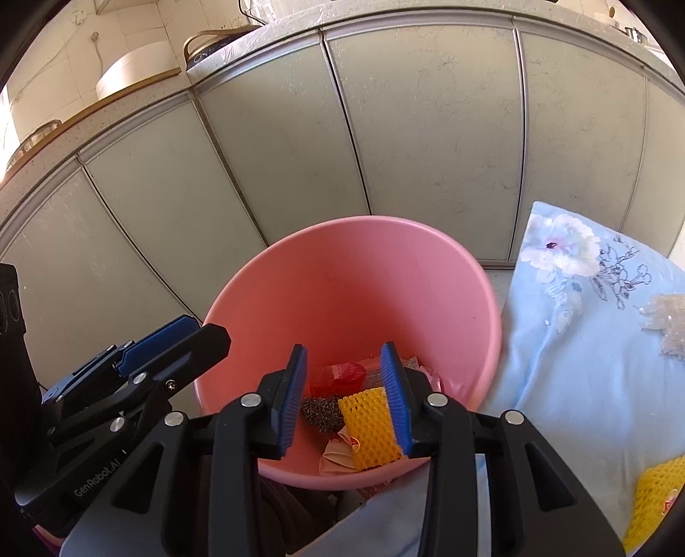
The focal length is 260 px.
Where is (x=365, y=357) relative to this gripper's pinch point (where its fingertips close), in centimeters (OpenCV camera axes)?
(3.0, 6.9, 23.2)

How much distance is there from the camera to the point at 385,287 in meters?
0.27

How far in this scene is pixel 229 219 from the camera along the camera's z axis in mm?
696

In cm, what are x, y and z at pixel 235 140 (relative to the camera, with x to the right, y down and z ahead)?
(-29.0, -38.2, 59.1)

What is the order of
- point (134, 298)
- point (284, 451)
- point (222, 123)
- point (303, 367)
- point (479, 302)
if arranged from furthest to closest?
point (222, 123), point (134, 298), point (479, 302), point (303, 367), point (284, 451)

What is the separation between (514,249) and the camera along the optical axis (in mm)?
634

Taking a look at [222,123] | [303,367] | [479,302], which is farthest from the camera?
[222,123]

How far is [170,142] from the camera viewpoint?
0.46 meters

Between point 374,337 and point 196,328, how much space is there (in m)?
0.23

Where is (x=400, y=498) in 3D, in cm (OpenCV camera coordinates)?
(2.7, 10.4, 9.3)

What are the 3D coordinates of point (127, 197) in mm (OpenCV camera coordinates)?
(-445, -175, 385)

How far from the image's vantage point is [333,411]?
0.26 meters

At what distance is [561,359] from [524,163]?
1.769 ft

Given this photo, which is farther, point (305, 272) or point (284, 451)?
point (305, 272)

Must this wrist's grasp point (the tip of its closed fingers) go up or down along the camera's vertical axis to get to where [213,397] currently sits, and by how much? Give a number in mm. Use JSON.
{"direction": "down", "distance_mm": 45}

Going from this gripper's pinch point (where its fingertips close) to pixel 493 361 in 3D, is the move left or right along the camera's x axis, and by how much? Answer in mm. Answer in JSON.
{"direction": "right", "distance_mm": 78}

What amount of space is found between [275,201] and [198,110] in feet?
1.19

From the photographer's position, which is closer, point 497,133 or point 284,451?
point 284,451

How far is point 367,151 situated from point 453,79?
261mm

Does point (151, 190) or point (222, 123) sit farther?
point (222, 123)

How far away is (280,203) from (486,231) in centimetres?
58.5

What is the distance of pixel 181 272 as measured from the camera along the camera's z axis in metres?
0.55

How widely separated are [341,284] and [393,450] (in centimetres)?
17.8

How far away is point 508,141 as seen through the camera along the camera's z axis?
429mm

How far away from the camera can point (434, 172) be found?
54.8 cm

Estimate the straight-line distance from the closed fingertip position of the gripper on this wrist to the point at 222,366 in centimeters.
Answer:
12.2

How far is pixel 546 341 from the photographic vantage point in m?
0.12
